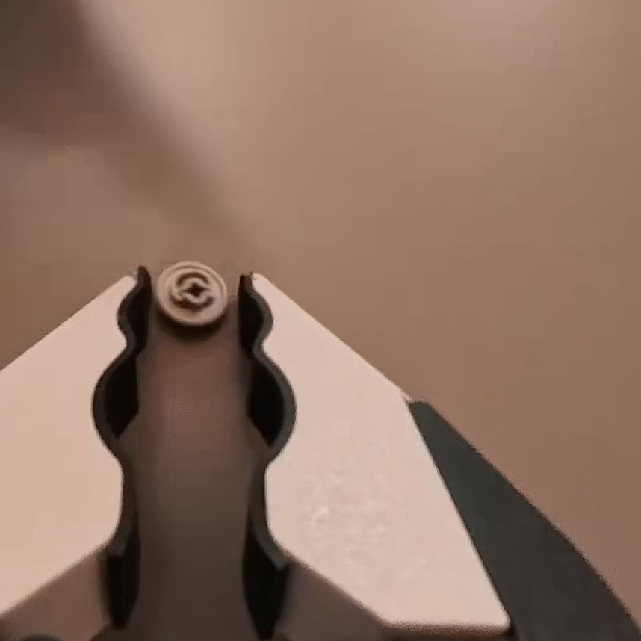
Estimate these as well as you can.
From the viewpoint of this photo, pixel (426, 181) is 0.18 meters away.
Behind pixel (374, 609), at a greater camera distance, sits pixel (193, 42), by 0.11 meters.
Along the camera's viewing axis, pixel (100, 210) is 0.16 meters out.
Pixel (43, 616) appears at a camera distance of 0.06 meters.
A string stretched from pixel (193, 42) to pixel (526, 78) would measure 0.10 meters.
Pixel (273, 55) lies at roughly 0.18 meters from the camera.
